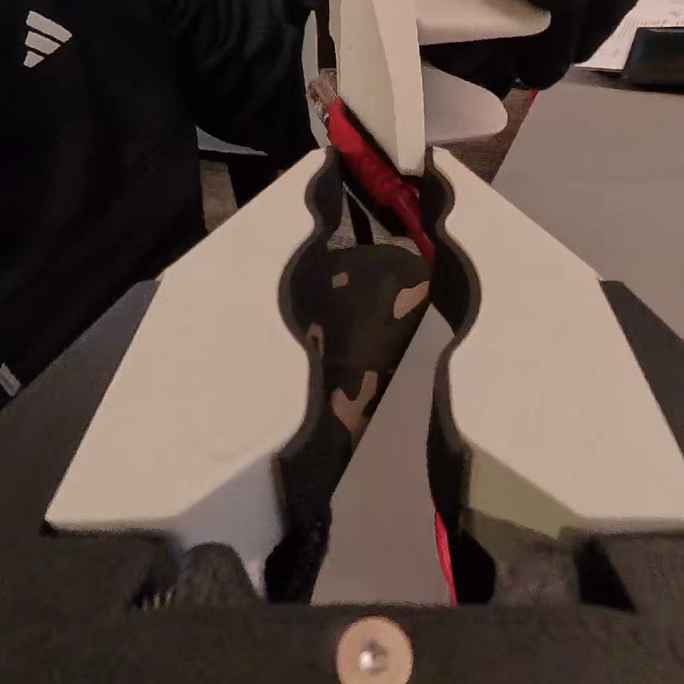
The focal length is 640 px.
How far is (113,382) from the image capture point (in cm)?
8.2

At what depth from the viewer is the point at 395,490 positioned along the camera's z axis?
42.2 centimetres

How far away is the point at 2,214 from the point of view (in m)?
0.339

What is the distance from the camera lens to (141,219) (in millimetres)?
398

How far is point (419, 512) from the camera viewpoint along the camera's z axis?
0.410m

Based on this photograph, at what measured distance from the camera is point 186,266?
9.8 cm
